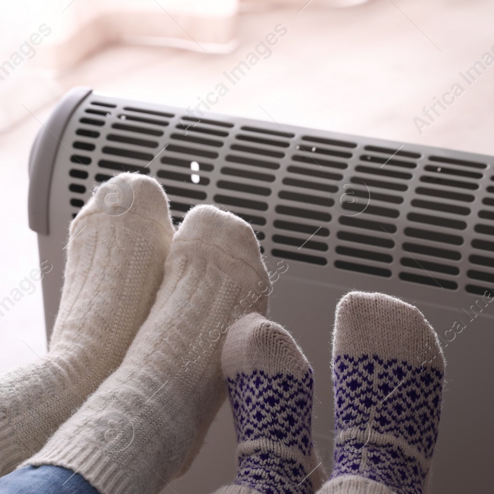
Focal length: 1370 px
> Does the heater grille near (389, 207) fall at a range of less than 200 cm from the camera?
yes
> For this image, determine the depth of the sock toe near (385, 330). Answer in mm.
1049 mm
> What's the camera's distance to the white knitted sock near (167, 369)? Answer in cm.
105.0 cm
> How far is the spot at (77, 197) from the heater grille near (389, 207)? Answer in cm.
25.7 cm
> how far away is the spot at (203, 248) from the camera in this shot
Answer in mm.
1102 mm
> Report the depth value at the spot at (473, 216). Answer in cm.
103.6 cm
